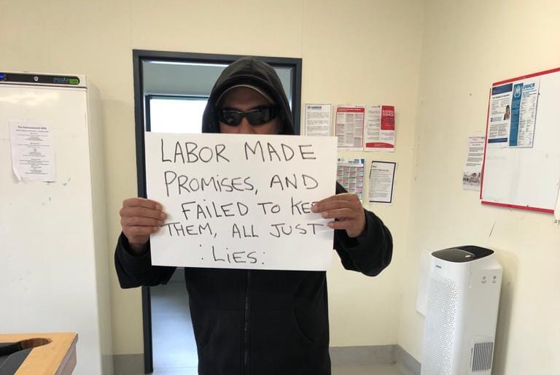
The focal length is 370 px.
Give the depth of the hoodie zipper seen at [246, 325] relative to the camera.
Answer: Looks like 100.7 cm.
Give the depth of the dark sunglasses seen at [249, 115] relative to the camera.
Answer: Looks like 106.6 cm.
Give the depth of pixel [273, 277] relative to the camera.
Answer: Looks like 102.6 cm.
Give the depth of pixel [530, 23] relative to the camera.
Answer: Looks like 144.0 cm.
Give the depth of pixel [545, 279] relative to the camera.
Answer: Looks like 135.9 cm.
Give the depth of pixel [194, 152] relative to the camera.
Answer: Looks like 95.4 cm.
